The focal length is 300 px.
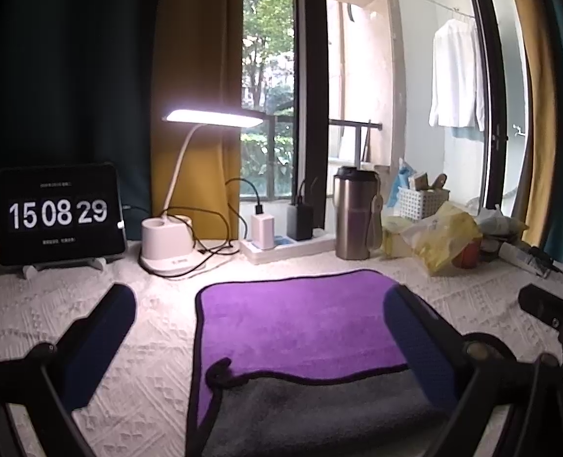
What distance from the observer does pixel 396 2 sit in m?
1.872

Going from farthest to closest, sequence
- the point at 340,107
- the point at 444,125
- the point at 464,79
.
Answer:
the point at 340,107 → the point at 444,125 → the point at 464,79

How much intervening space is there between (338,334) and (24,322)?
37.6cm

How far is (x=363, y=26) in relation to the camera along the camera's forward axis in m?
2.256

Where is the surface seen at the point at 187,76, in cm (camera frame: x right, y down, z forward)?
(-15.7, -25.6, 44.0)

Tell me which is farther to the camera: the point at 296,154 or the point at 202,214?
the point at 296,154

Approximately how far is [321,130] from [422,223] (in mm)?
346

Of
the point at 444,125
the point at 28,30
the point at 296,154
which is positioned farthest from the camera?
the point at 444,125

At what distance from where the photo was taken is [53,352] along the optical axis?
0.203 feet

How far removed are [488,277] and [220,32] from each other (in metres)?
0.626

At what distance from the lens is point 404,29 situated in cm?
200.1

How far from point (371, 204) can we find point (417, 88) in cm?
214.7

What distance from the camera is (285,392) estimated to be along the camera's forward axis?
0.214 meters

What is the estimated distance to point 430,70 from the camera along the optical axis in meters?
1.918

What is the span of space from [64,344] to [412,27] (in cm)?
278.3

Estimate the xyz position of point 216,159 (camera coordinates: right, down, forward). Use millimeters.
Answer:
(-113, -120, 504)

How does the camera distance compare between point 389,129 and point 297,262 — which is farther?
point 389,129

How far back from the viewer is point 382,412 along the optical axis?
0.192m

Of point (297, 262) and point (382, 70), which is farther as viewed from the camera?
point (382, 70)

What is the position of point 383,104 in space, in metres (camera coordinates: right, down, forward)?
(0.872, -1.016, 2.253)

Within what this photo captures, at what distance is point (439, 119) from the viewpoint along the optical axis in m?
1.731

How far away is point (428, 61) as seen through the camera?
1.898 meters

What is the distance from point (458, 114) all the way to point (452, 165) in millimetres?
781
